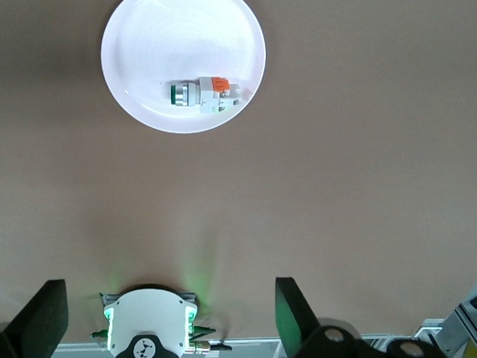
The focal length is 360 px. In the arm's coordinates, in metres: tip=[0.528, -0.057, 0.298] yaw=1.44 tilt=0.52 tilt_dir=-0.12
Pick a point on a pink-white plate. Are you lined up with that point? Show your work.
Pink-white plate: pixel (174, 36)
Going straight down, the gripper lands at: (179, 53)
Gap right in the picture ~ -0.006 m
Gap up in the picture ~ 0.018 m
Picture right, in the arm's axes = (cos(yaw), sin(yaw)) = (cos(1.44), sin(1.44)) = (0.130, 0.991)
Picture up, in the arm's axes = (-sin(yaw), cos(yaw)) = (-0.991, 0.130)
Move = gap right * picture right + gap up * picture up = -0.006 * (0.130, 0.991) + 0.018 * (-0.991, 0.130) = (-0.019, -0.004) m
New position = tip + move = (0.528, -0.057) + (-0.019, -0.004) = (0.509, -0.061) m
Distance to move = sqrt((-0.019)**2 + (-0.004)**2) = 0.019 m
Lined up (within 0.02 m)? 0.019 < 0.02, so yes
